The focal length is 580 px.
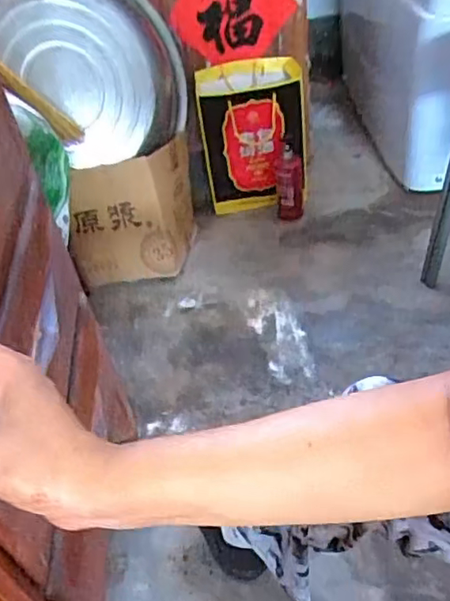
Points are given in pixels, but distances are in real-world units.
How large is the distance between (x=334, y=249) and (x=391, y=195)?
0.977ft

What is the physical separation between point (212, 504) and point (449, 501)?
0.15 m

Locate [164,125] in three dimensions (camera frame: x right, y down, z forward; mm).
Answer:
(-127, -363, 1340)

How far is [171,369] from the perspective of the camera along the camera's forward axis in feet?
3.77

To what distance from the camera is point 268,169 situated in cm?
148.1

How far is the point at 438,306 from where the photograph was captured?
121.0 centimetres

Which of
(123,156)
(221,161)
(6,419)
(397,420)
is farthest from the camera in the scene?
(221,161)

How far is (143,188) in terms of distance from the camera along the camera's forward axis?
1.30m

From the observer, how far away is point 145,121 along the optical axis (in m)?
1.31

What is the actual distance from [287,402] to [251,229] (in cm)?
55.8

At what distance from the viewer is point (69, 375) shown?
0.82 meters

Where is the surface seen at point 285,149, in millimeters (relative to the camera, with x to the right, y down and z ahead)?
(147, -345, 1451)

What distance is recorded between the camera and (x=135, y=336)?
1.22 m

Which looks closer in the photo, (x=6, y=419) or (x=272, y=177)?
(x=6, y=419)

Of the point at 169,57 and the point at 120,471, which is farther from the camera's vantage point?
the point at 169,57

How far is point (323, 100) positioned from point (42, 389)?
1.68 metres

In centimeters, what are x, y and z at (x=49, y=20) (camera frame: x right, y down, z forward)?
(-32.5, -51.0, 120.6)

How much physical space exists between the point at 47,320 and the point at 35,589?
0.902 feet

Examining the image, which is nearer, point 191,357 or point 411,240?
point 191,357

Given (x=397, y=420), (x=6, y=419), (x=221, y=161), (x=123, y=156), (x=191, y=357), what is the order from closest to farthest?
(x=6, y=419) < (x=397, y=420) < (x=191, y=357) < (x=123, y=156) < (x=221, y=161)

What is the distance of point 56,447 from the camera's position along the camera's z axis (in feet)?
0.99

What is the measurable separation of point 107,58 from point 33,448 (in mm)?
1111

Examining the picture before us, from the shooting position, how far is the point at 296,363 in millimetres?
1142
